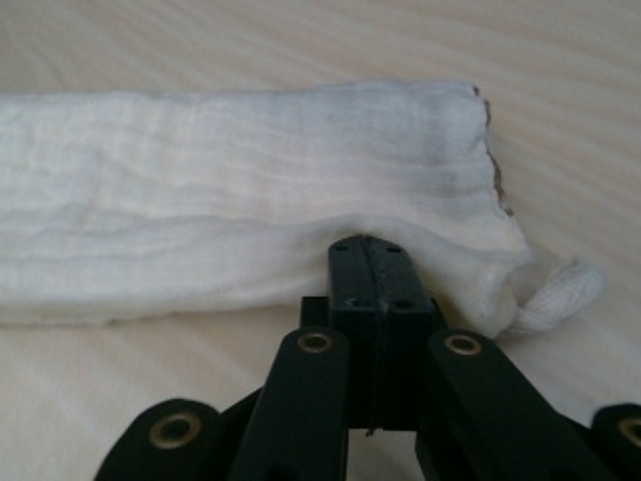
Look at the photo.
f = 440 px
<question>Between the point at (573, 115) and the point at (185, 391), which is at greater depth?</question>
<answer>The point at (573, 115)</answer>
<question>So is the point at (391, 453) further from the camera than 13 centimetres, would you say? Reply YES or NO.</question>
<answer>NO</answer>
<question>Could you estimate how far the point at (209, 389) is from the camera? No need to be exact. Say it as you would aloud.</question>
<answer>Eleven centimetres</answer>
